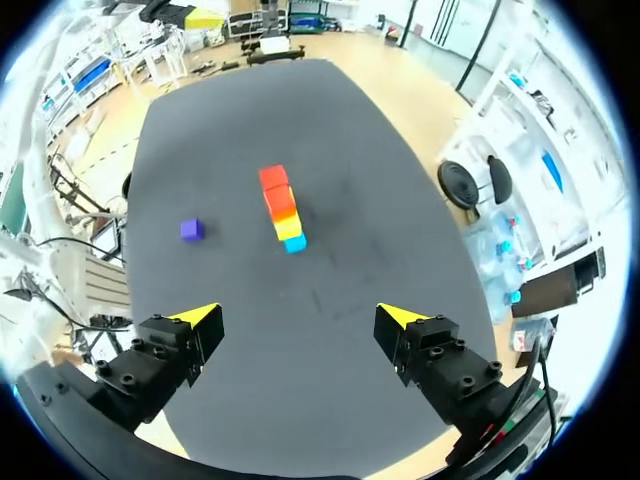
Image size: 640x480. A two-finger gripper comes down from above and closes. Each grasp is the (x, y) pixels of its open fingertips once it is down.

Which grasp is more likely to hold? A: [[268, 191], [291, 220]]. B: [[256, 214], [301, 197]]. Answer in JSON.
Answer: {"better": "B", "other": "too_narrow"}

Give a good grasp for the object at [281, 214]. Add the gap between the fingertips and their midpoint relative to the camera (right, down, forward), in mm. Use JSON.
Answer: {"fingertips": [[259, 211], [298, 199]], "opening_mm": 52, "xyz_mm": [-34, -36, 268]}

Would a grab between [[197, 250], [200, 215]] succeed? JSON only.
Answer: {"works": true}

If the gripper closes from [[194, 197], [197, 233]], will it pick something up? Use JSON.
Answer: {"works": false, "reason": "finger_hits_object"}

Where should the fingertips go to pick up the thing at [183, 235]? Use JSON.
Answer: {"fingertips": [[197, 212], [197, 253]]}

